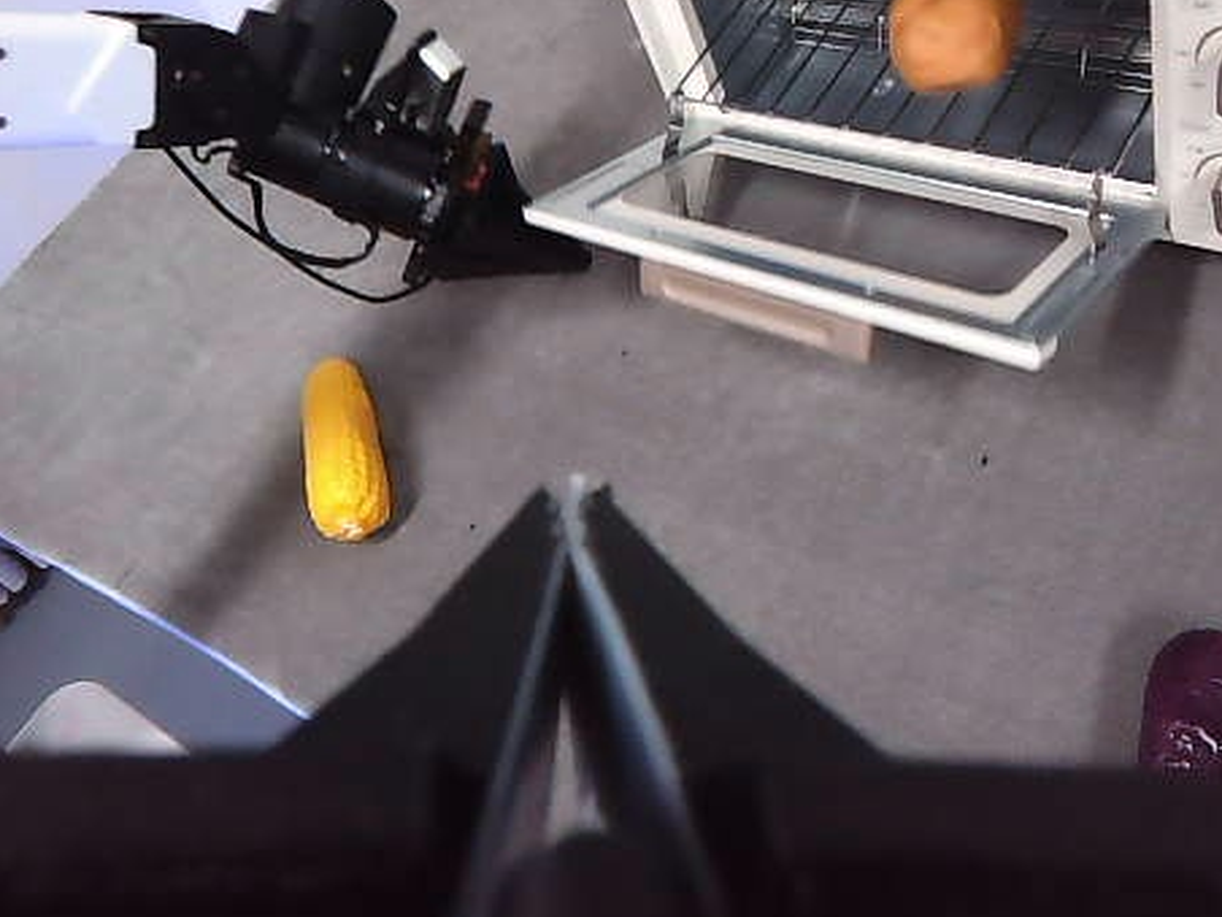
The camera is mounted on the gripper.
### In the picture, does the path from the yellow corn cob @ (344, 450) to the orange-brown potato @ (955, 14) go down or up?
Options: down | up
up

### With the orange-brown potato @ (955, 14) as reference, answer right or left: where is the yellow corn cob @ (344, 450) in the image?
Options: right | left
left

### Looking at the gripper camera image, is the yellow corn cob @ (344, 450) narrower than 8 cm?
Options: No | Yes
Yes

